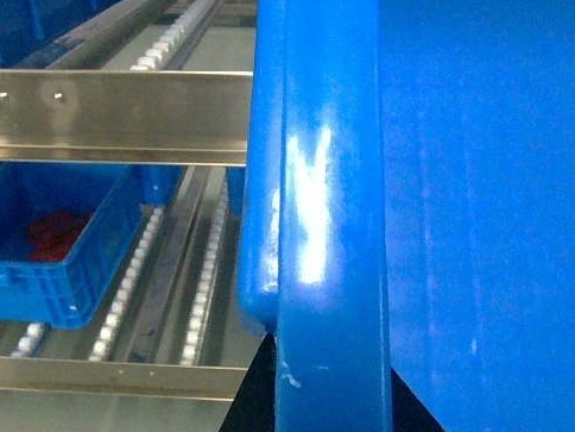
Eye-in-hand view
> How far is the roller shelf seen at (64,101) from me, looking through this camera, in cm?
About 47 cm from the camera.
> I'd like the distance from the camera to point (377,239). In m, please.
Close to 0.07 m.
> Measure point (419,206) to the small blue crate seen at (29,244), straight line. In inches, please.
Looks like 44 in.
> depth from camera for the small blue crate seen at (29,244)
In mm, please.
Estimated at 1127 mm.
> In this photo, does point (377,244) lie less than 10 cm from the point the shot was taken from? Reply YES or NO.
YES
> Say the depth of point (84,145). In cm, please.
About 50 cm from the camera.
